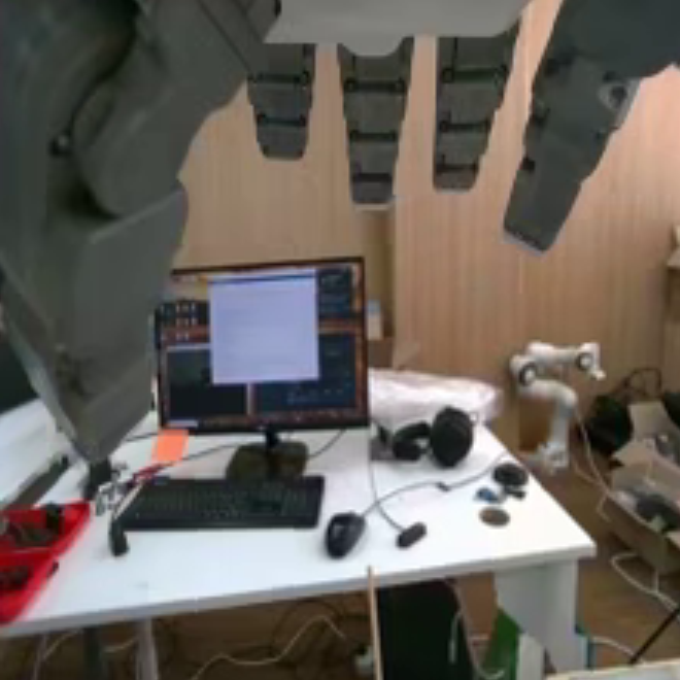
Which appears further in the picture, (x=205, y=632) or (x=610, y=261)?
(x=610, y=261)

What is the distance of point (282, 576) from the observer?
75.1 centimetres

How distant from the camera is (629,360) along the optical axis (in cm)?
291.6

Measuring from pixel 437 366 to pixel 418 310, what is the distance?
0.980 ft

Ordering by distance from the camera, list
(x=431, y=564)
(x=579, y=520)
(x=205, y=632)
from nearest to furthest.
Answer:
(x=431, y=564) → (x=205, y=632) → (x=579, y=520)

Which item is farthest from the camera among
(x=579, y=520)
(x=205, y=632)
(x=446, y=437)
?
(x=579, y=520)

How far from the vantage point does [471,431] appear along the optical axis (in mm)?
1041

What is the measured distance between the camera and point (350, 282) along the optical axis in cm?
105.3

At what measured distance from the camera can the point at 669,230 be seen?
280.2cm

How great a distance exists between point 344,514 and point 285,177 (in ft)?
6.940

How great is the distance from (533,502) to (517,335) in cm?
200.2

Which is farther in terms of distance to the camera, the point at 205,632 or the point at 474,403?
the point at 205,632

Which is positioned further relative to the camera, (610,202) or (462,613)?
(610,202)

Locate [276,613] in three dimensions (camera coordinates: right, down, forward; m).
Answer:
(-0.261, 0.852, 1.742)

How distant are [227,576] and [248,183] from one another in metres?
2.186

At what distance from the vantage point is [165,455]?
41.31 inches

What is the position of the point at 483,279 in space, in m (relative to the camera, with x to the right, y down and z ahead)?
(0.908, -0.287, 2.659)

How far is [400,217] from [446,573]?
200.5cm

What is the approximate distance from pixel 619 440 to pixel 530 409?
1.840 feet

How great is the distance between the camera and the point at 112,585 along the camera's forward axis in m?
0.757

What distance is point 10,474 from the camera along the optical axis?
1.104 metres

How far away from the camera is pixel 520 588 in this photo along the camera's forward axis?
2.652 ft

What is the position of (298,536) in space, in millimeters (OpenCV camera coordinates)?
(-84, 298, 851)
